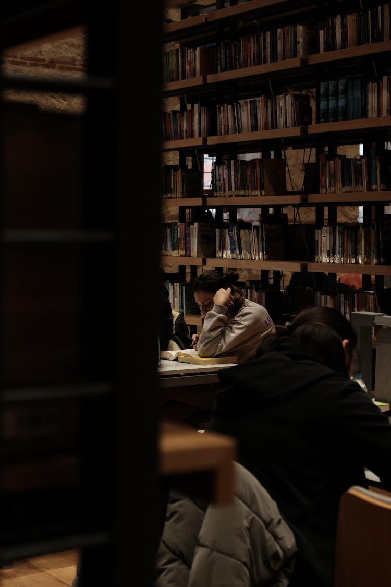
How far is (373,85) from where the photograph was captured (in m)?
5.11

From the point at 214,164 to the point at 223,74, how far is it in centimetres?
69

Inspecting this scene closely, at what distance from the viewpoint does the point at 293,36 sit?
5.60 m

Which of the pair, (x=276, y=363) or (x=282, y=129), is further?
(x=282, y=129)

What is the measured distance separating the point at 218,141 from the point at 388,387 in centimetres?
343

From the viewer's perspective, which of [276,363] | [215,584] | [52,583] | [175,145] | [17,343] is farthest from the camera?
[175,145]

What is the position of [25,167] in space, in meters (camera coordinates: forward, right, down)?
(0.77, -0.16, -0.12)

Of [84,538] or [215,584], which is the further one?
[215,584]

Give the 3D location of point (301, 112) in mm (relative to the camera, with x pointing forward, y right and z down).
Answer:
(5590, 727, -1243)

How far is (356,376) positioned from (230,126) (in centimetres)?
315

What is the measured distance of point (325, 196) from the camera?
530cm

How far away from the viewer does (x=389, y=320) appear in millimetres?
3131

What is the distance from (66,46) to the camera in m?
7.61

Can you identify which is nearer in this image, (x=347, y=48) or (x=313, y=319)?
(x=313, y=319)

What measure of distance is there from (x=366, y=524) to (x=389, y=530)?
6 cm

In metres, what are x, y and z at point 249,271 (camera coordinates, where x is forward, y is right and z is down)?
(9.49, 0.63, -0.26)

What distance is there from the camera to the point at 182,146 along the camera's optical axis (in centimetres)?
650

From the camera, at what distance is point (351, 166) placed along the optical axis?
5.22 m

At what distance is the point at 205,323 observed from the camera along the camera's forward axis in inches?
188

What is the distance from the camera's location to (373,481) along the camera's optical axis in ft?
8.02

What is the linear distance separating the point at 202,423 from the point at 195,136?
2.74 meters

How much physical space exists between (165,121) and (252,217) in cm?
295

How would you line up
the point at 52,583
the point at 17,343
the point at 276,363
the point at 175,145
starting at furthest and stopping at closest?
the point at 175,145 → the point at 52,583 → the point at 276,363 → the point at 17,343
